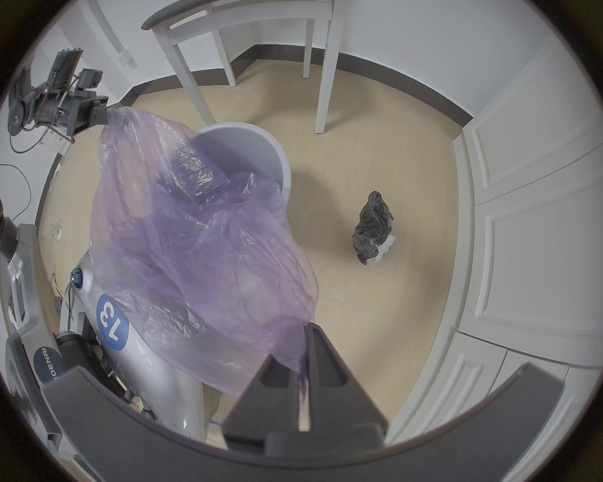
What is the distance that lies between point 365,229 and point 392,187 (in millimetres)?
252

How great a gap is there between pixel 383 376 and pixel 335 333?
233mm

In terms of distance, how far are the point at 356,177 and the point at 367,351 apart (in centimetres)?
52.0

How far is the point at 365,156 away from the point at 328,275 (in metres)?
0.395

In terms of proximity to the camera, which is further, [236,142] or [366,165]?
[366,165]

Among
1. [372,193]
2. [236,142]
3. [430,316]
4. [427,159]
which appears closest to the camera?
[236,142]

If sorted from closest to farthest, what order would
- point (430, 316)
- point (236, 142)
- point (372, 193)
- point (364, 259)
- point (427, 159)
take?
point (236, 142) → point (372, 193) → point (364, 259) → point (430, 316) → point (427, 159)

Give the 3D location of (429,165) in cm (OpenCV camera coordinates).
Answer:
(48.6, -28.9, 48.4)

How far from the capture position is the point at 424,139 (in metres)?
0.503

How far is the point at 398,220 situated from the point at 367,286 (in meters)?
0.222

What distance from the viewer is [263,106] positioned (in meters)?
0.501

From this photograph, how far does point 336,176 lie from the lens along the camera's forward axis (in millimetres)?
463

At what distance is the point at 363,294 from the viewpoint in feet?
1.370

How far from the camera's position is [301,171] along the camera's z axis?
463mm

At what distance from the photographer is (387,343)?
1.305ft

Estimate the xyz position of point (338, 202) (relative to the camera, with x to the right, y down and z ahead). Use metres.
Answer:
(0.104, -0.112, 0.452)

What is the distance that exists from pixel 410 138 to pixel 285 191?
63.9cm

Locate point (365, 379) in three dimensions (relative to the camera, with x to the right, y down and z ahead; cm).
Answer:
(19.4, 41.7, 37.9)

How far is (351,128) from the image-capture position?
1.618ft

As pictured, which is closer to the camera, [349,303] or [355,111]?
[349,303]

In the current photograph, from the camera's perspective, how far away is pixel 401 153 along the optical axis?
485 millimetres

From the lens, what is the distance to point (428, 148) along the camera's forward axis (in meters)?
0.496

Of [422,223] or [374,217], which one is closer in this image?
[374,217]
